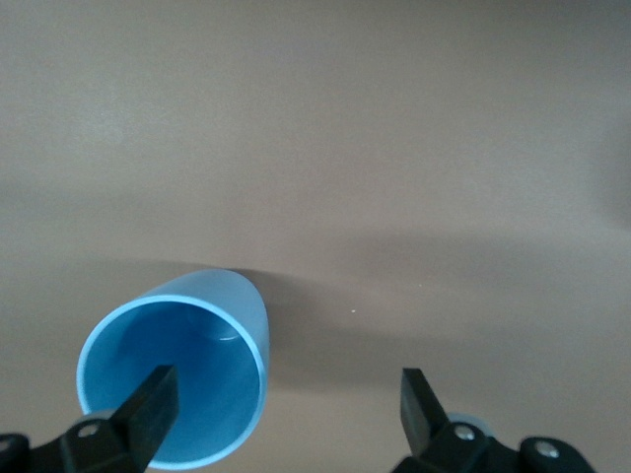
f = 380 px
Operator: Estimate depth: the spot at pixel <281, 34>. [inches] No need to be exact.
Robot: Around 9 in.
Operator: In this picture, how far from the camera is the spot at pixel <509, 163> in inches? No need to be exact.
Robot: Around 10 in.
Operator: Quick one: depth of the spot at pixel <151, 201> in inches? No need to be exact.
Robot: Around 10 in.
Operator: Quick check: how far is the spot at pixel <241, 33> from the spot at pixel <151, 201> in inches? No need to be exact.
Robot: Around 5 in.
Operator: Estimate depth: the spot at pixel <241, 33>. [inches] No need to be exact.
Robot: Around 9 in.
